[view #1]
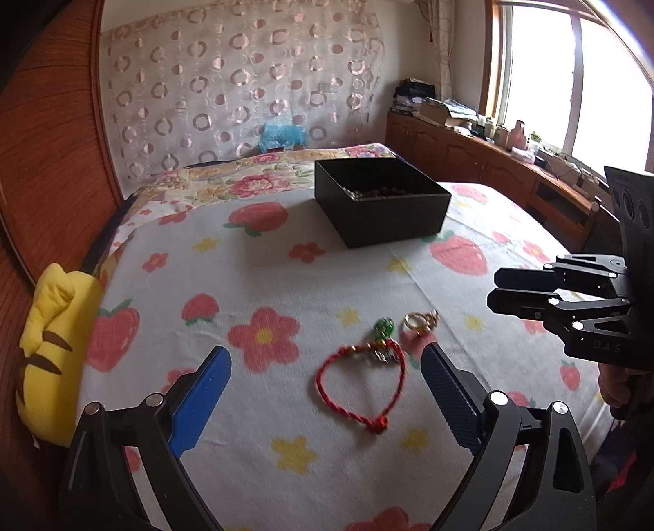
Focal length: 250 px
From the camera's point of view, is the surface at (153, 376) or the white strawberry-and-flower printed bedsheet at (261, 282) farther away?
The white strawberry-and-flower printed bedsheet at (261, 282) is the farther one.
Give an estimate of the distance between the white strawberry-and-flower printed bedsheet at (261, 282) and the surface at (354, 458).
It's about 164 mm.
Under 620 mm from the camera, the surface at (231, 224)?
Yes.
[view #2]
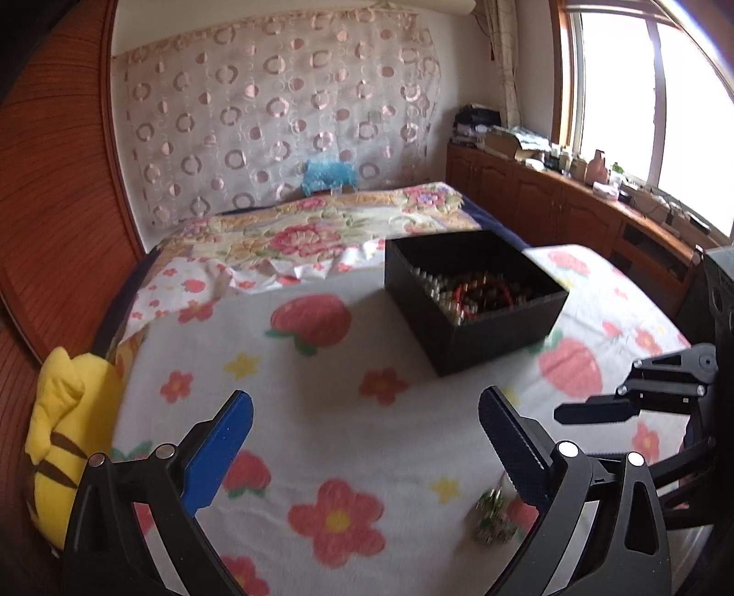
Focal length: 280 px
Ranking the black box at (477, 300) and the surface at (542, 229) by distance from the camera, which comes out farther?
The surface at (542, 229) is further.
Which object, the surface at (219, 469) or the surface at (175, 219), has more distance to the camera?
The surface at (175, 219), it's more distant.
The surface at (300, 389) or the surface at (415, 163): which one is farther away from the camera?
My answer is the surface at (415, 163).
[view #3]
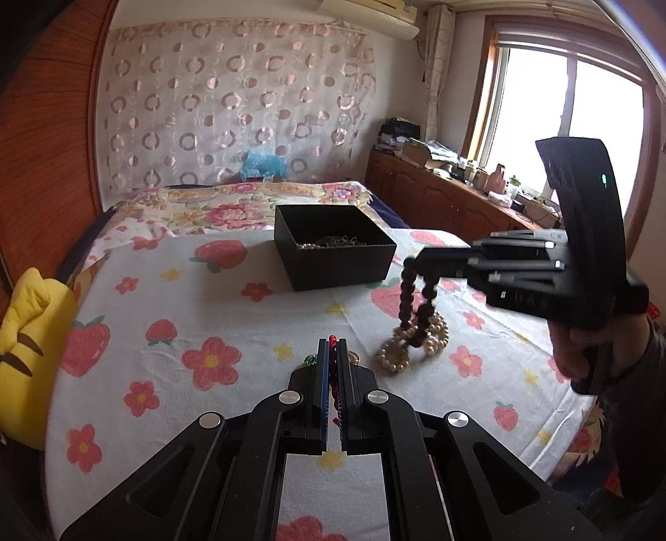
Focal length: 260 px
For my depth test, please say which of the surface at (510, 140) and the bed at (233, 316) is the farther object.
The surface at (510, 140), it's more distant.
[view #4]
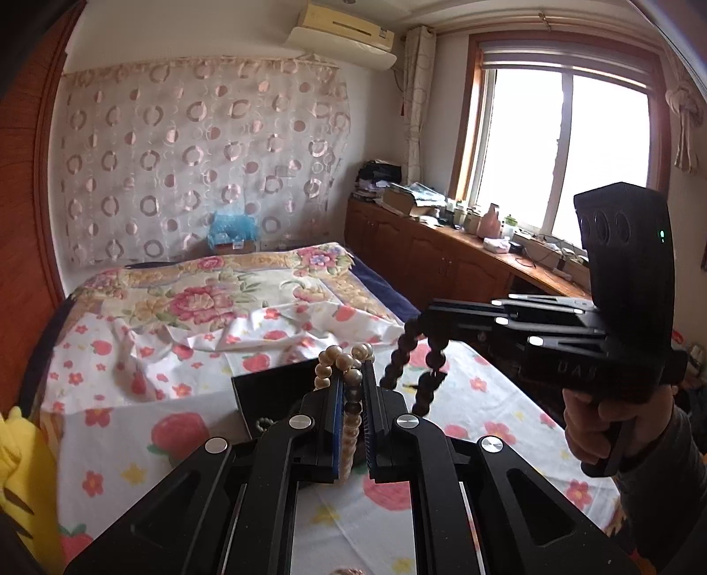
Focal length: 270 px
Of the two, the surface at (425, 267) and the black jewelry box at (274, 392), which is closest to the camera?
The black jewelry box at (274, 392) is the nearer one.
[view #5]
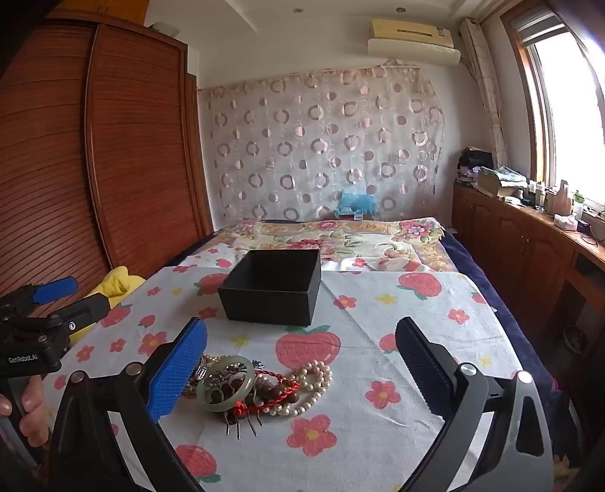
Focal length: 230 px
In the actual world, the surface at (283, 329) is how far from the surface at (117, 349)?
The distance is about 273 mm.
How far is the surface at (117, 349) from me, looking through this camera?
I'd say 258 mm.
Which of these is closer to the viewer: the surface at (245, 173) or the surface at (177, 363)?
The surface at (177, 363), it seems.
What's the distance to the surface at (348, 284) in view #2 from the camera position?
About 304 mm.
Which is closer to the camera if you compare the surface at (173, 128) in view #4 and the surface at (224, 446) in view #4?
Looks like the surface at (224, 446) in view #4.
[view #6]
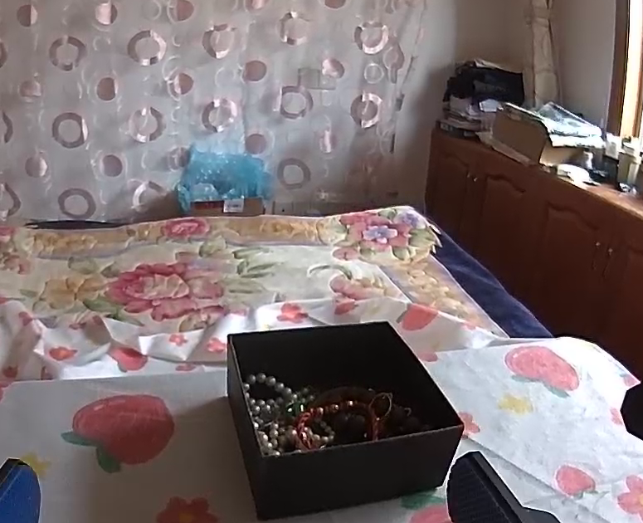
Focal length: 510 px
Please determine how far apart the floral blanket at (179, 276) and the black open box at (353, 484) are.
It's about 980 mm.
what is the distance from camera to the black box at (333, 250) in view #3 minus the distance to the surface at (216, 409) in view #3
Estimated 108 mm.
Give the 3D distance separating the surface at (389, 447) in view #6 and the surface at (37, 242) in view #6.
That's roughly 1267 mm.
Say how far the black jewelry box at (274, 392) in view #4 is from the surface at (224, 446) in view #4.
The distance is about 255 mm.
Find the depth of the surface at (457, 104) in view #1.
I'd estimate 1395 mm.
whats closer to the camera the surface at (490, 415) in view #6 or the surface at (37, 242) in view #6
I'd say the surface at (490, 415) in view #6.
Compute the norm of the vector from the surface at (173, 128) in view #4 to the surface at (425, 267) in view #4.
approx 1941 mm
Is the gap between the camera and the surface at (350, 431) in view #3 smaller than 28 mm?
No.
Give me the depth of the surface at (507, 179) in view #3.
Around 1315 mm.
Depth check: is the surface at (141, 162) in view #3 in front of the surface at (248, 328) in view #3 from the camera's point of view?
No.
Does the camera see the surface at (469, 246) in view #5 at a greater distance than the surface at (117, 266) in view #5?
Yes.
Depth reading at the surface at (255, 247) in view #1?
Maybe 260 mm.
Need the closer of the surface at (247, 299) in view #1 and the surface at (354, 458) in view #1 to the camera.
The surface at (354, 458) in view #1 is closest.
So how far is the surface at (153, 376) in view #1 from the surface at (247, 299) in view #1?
Somewhere around 105 mm.
